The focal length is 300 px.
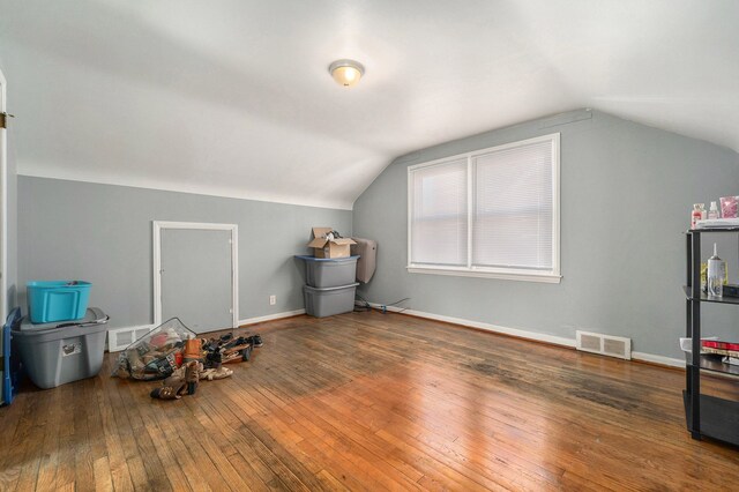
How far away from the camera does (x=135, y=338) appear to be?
10.5 feet

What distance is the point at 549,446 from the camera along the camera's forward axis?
1.60 m

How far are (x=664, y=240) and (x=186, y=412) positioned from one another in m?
3.94

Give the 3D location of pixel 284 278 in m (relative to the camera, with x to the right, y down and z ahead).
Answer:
(-1.26, 0.49, 4.48)

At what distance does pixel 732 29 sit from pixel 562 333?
8.57ft

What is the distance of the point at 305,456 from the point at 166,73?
2782 millimetres

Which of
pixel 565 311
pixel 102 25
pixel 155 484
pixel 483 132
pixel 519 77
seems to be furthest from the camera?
pixel 483 132

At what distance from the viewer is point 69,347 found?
2326 mm

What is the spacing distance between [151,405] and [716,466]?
10.4 feet

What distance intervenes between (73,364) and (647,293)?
480 centimetres

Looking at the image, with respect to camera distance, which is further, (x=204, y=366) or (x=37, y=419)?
(x=204, y=366)

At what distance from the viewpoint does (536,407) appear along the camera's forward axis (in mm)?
1995

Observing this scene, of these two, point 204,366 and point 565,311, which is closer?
point 204,366

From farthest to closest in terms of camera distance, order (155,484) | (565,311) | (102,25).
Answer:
(565,311) > (102,25) > (155,484)

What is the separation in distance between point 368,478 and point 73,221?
346cm

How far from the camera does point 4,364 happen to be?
197 centimetres

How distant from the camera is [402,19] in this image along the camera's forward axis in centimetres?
178

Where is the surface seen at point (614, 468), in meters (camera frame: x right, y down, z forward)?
(1.16, 1.05, 1.43)

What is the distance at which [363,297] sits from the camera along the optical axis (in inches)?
203

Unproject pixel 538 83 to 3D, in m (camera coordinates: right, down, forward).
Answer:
(1.40, -1.35, 2.51)

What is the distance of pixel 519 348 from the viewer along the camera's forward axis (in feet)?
10.2

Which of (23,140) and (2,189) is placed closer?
(2,189)

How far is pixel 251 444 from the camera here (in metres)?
1.62
